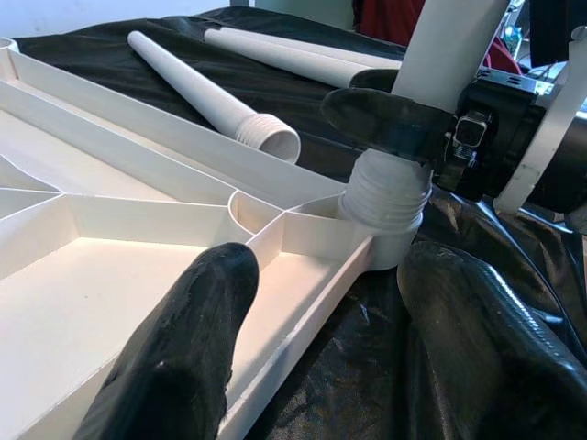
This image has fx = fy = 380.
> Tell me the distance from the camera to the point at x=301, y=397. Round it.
0.17 metres
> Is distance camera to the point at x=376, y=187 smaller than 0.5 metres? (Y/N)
Y
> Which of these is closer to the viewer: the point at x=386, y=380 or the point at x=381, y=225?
The point at x=386, y=380
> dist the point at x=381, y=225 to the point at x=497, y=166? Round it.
0.07 metres
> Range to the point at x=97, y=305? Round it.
0.18 metres
